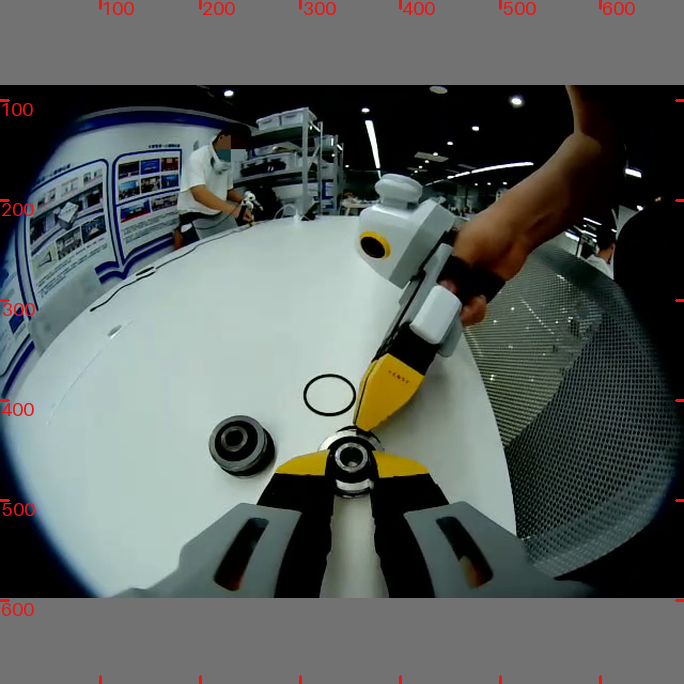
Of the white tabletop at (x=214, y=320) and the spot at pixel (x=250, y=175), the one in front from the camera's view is the white tabletop at (x=214, y=320).
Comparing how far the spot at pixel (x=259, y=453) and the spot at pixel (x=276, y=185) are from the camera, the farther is the spot at pixel (x=276, y=185).
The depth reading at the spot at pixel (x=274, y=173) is 172.3 centimeters.
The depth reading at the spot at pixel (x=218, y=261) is 54.1 centimeters.
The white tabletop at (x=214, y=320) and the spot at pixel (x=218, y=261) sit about 38.0 centimeters from each other.
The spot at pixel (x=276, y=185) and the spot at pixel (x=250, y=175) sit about 39.5 centimeters from each other.
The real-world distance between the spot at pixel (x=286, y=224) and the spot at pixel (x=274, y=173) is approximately 131.1 centimeters.
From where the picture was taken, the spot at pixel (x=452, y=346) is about 14.3 centimeters away.
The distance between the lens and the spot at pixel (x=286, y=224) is 111.5 centimeters.
